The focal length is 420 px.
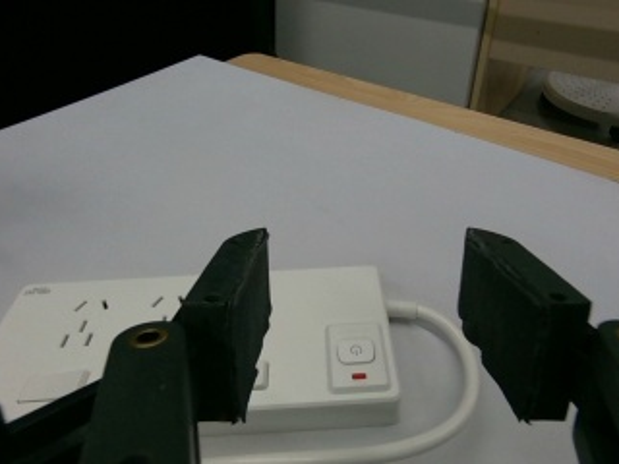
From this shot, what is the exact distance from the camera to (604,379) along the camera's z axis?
0.198 ft

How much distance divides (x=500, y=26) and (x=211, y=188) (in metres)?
1.241

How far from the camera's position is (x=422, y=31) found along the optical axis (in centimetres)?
135.9

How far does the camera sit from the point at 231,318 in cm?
7.2

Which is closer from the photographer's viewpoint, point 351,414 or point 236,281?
point 236,281

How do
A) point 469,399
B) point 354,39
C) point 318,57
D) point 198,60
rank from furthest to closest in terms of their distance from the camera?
point 318,57 → point 354,39 → point 198,60 → point 469,399

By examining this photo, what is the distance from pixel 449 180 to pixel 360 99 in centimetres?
21.2

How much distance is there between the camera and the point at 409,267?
27.9 centimetres

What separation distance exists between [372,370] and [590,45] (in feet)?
4.402

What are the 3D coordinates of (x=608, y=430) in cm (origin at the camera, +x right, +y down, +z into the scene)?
(4.4, 2.9, 6.0)

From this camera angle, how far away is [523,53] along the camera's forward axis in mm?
1240

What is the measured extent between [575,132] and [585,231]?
1478 mm

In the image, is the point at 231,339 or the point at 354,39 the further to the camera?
the point at 354,39

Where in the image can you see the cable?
(471, 385)

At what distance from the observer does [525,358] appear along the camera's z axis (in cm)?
7.3

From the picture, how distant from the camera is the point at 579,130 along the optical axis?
1.505 metres

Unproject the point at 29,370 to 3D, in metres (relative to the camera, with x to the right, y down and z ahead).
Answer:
(-0.138, 0.069, 0.214)

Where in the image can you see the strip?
(308,298)

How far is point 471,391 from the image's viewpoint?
19.3 centimetres
